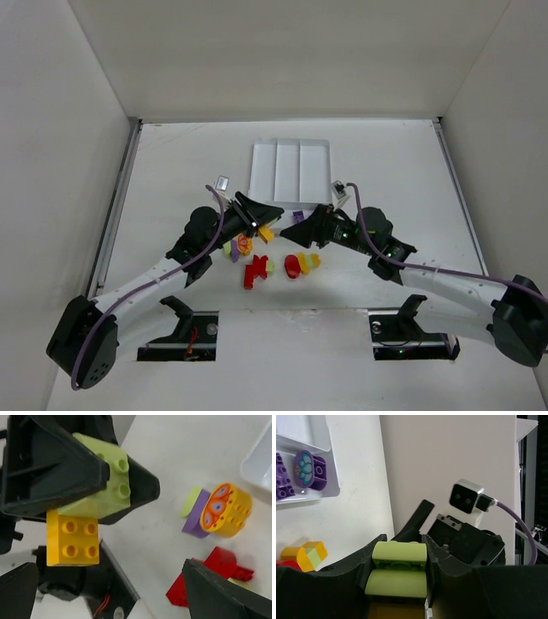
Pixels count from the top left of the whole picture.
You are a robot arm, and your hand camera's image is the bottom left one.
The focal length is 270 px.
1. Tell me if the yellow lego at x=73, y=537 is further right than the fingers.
nope
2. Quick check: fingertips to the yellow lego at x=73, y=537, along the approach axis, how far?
Close to 3.2cm.
